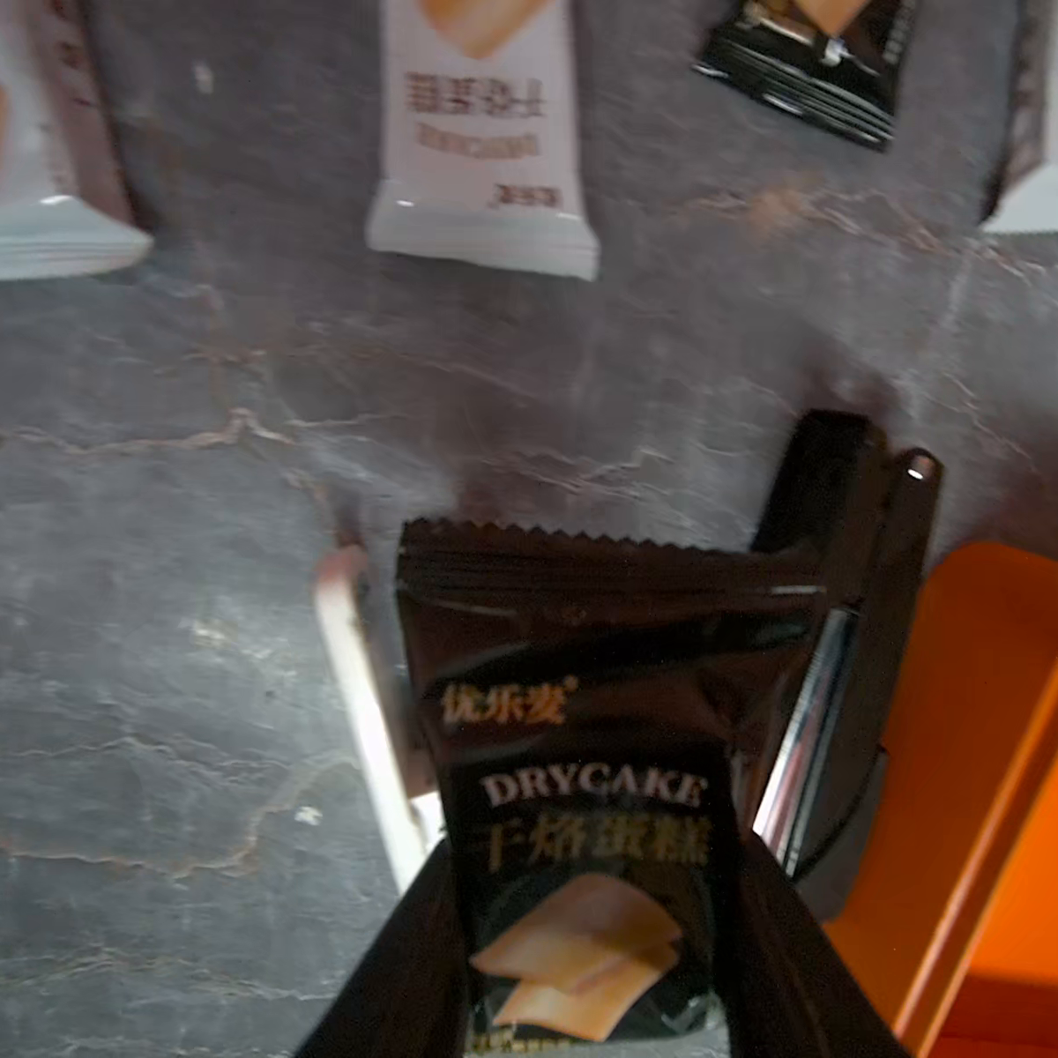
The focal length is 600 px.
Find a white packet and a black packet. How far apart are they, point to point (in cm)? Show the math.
White packet: pixel (478, 196), depth ≈ 13.8 cm
Black packet: pixel (825, 78), depth ≈ 14.8 cm
Gap in the image plane ≈ 9.1 cm
Depth gap = 14.8 - 13.8 = 1.0 cm
Straight-line distance = √(gap in the image plane² + depth gap²) = √(9.1² + 1.0²) = 9.2 cm
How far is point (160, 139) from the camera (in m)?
0.137
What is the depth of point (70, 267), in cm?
13.2
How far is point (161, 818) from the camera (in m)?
0.170
